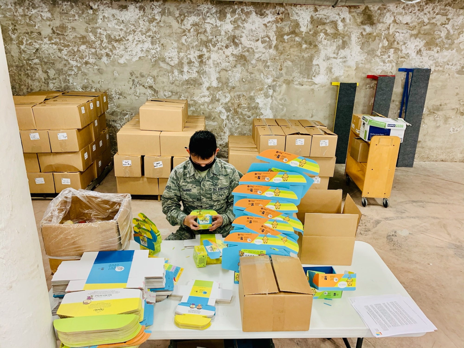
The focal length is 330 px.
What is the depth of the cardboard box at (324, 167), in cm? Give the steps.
Edges: (309, 158), (336, 158)
True span ≈ 33.5 cm
Span in the image = 336 - 309 = 27 px
Depth = focal length × true span / span in the image = 330 × 33.5 / 27 = 409.4 cm
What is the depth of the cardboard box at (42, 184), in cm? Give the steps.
Edges: (28, 182), (54, 182)
True span ≈ 31.7 cm
Span in the image = 54 - 28 = 26 px
Depth = focal length × true span / span in the image = 330 × 31.7 / 26 = 402.3 cm
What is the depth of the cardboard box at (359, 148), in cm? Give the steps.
Edges: (359, 137), (359, 162)
True span ≈ 32.5 cm
Span in the image = 162 - 137 = 25 px
Depth = focal length × true span / span in the image = 330 × 32.5 / 25 = 429.0 cm
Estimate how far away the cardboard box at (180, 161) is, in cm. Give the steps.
Edges: (172, 167), (188, 157)
True span ≈ 23.0 cm
Span in the image = √((188 - 172)² + (167 - 157)²) = 19 px
Depth = focal length × true span / span in the image = 330 × 23.0 / 19 = 399.5 cm
